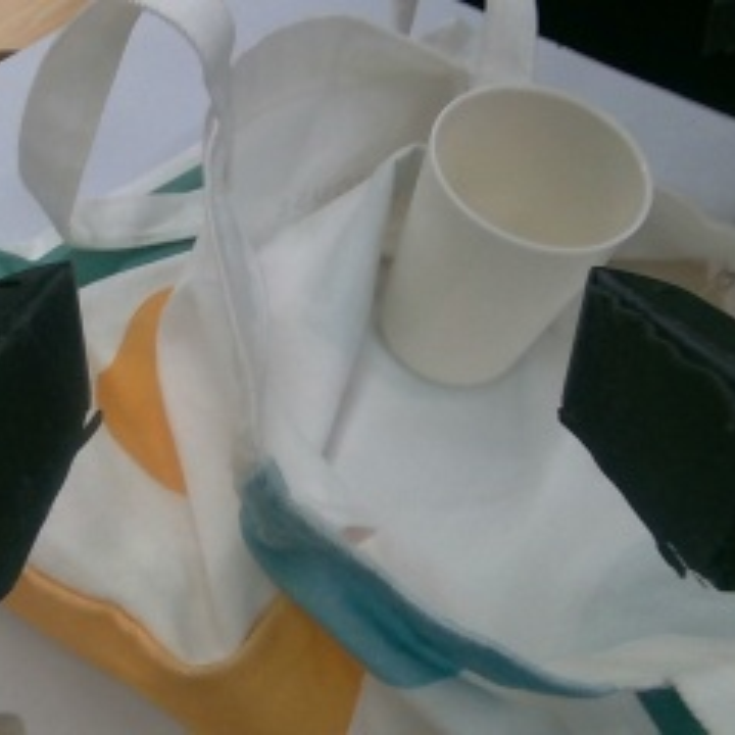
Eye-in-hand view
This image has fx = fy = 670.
- object width the white cup: 6.8 cm
- the white cup longest dimension: 11.2 cm
- the cloth bag at pixel (344, 555) ↔ the white cup at pixel (531, 200) distance: 17.8 cm
